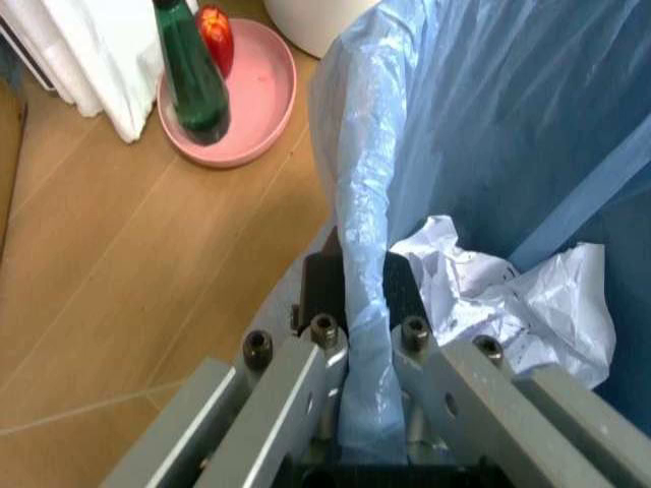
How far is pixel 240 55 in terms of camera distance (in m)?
0.544

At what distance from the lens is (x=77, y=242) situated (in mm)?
448

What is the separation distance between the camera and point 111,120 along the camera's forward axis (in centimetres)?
46.2

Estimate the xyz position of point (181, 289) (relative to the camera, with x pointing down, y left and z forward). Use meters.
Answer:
(0.043, 0.184, 0.430)

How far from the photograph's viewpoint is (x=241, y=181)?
0.482m

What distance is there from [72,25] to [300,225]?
12.46 inches

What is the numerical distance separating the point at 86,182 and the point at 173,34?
0.224 m

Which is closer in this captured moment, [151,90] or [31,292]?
[31,292]

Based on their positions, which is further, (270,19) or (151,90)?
(270,19)

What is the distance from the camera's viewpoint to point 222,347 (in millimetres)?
409

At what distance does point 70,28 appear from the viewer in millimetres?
373

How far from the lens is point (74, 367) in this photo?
0.397 metres

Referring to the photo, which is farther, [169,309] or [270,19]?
[270,19]

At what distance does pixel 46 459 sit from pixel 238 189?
325 mm

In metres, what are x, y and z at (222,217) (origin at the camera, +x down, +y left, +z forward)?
(-0.030, 0.141, 0.464)

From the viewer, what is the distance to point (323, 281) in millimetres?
108

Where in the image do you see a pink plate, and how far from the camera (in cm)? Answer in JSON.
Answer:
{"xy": [255, 102], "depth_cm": 52.3}

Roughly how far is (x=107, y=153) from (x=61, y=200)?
3.11 inches
